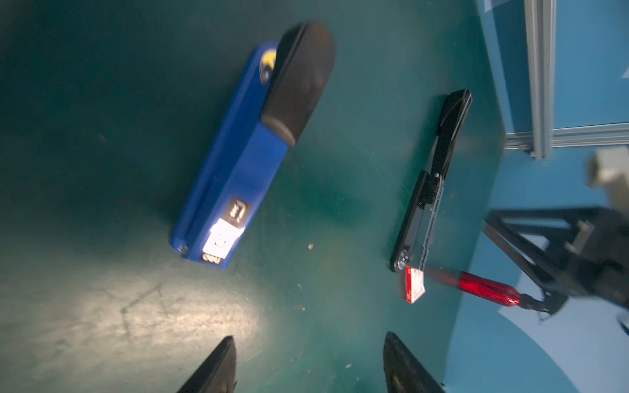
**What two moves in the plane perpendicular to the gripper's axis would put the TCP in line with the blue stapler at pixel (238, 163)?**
left: 3.8 cm and up: 5.6 cm

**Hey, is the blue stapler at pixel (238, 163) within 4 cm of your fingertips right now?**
no

